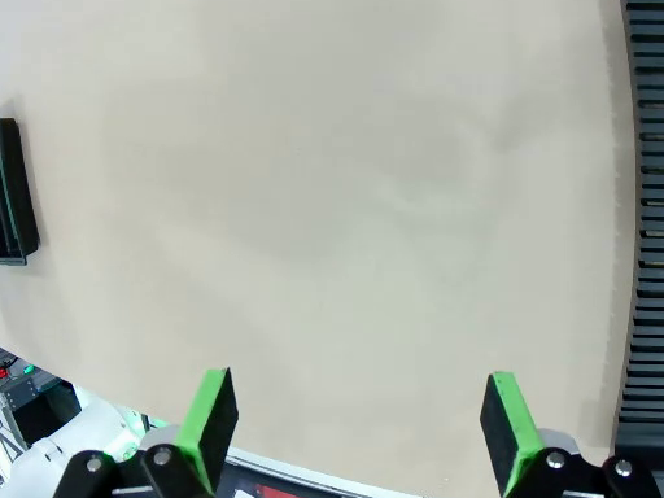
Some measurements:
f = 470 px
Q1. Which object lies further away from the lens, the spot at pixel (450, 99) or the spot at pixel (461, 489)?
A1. The spot at pixel (461, 489)

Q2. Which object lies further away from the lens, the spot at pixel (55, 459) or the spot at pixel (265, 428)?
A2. The spot at pixel (55, 459)

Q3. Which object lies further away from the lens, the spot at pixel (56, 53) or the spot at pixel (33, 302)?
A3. The spot at pixel (33, 302)

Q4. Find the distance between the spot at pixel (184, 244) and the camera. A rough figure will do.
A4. Approximately 371 millimeters

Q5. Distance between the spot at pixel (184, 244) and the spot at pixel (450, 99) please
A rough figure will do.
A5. Approximately 241 millimeters

